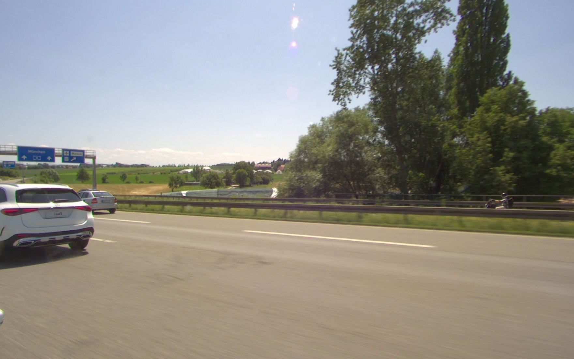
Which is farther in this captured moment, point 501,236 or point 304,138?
point 304,138

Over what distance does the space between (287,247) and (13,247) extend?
5.76 m

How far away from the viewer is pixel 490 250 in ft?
26.1

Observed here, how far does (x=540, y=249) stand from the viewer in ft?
26.7

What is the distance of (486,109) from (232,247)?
107 feet

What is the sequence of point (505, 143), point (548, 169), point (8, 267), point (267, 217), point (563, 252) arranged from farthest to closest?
point (505, 143) → point (548, 169) → point (267, 217) → point (563, 252) → point (8, 267)

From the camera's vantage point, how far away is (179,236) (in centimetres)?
1045

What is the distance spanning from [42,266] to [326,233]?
7.78 metres

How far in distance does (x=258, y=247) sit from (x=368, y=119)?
36.9 m

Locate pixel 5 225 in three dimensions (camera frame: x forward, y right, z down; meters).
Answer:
(6.25, -5.50, 0.87)

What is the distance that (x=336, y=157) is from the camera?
3604cm

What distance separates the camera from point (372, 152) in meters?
43.3

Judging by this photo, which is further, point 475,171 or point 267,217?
point 475,171

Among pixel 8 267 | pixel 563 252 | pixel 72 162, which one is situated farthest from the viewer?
pixel 72 162

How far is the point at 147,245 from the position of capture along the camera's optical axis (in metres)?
8.76

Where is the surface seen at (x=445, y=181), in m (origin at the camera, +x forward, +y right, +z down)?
(52.63, 26.12, 0.38)

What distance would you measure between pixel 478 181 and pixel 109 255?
30332 millimetres

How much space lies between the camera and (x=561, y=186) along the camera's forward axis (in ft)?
89.2

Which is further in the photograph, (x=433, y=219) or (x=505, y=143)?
(x=505, y=143)

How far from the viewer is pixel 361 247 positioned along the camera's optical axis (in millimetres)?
8386

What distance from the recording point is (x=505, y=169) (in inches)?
1115

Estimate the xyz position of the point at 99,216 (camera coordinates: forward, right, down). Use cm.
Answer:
(668, -391, 75)

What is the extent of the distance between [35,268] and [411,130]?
38.6 meters
